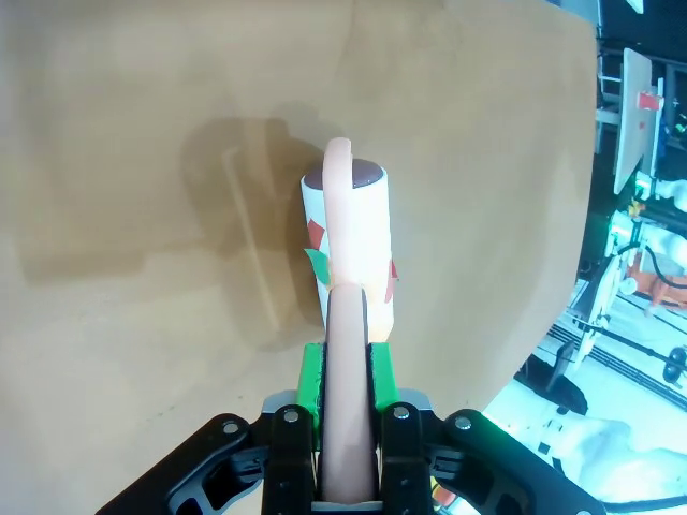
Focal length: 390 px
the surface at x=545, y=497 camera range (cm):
7.1
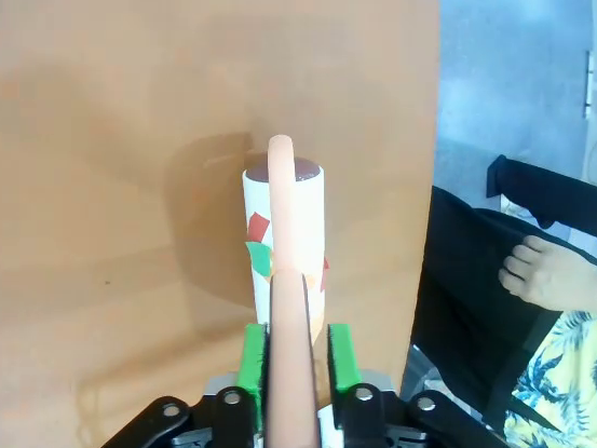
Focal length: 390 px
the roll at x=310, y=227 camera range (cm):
17.7
